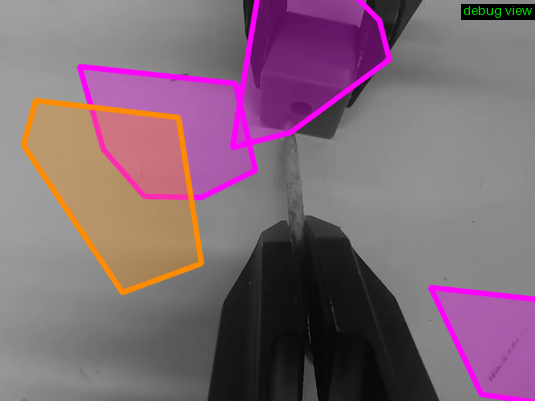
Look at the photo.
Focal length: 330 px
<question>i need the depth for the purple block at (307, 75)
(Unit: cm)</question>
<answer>Somewhere near 10.3cm.</answer>
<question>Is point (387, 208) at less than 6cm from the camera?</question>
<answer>nope</answer>
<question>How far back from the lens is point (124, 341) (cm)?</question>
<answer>Estimated at 9.9cm.</answer>
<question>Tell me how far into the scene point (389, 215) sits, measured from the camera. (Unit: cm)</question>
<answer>About 11.0cm from the camera.</answer>
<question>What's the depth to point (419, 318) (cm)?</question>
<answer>Maybe 9.9cm.</answer>
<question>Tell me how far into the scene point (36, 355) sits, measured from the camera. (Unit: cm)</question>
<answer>Depth: 9.9cm.</answer>
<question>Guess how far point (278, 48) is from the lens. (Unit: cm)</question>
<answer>I'd say 10.6cm.</answer>
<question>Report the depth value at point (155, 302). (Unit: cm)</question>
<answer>I'd say 10.2cm.</answer>
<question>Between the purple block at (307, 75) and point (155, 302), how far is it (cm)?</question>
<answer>roughly 8.5cm</answer>
